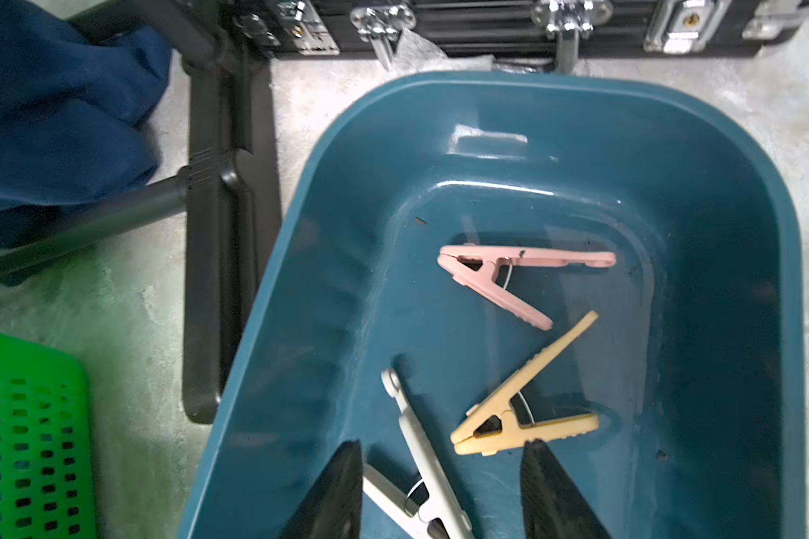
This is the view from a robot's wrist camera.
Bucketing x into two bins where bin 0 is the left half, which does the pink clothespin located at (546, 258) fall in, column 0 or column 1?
Column 1
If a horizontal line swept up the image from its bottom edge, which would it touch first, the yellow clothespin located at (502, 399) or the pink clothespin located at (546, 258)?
The yellow clothespin
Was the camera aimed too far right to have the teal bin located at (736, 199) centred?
No
